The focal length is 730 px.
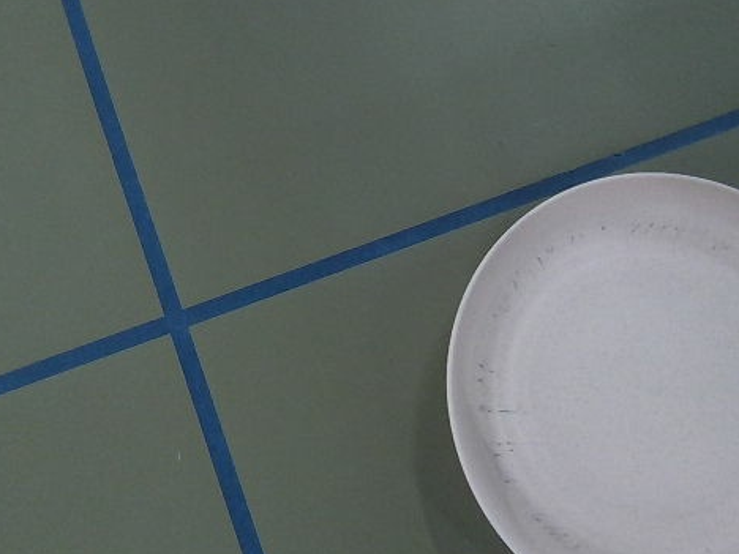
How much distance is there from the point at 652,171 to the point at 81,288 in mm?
329

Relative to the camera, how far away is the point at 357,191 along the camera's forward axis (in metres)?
0.418

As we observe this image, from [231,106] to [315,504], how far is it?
0.747 ft

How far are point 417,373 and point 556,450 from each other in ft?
0.271

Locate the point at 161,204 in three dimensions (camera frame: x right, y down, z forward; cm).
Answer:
(-11.7, -4.1, 41.2)

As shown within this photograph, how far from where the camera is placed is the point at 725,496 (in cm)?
38.3

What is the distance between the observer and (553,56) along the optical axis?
0.439 meters

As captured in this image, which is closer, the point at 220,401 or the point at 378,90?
the point at 220,401

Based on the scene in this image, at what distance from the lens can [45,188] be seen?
1.352 feet

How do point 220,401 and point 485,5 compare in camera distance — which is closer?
point 220,401

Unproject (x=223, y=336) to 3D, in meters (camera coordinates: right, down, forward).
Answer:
(-0.079, 0.033, 0.398)

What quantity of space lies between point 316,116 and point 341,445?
188mm

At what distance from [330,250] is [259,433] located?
0.107 m

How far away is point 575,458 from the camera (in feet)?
1.267

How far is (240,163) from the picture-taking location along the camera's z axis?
0.419 metres

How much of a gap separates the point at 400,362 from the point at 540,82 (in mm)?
186

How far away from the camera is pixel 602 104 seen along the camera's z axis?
0.434 m

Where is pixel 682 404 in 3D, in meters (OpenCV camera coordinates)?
(0.167, 0.068, 0.394)

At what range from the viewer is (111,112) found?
42.3cm

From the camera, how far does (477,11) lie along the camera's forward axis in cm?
44.4

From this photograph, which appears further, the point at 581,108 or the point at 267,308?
the point at 581,108
